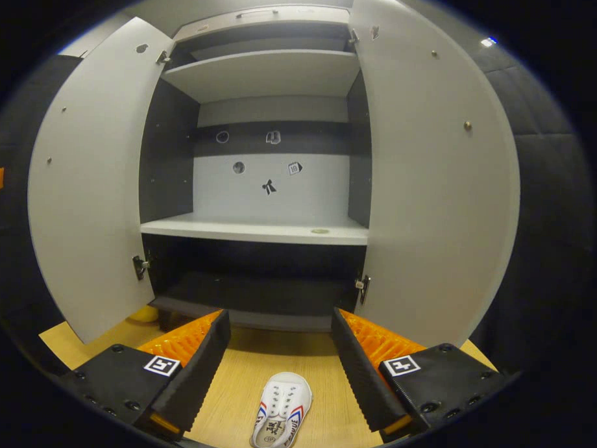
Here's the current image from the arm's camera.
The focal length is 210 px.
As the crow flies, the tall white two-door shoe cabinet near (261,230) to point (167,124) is 40.5cm.
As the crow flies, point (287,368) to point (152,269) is 40.5cm.
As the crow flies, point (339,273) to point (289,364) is 36.9cm.
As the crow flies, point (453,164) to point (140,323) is 74.6cm.
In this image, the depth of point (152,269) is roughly 39.1cm.
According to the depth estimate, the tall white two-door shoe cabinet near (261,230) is 40.2cm from the camera.
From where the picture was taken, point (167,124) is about 40.0cm away.
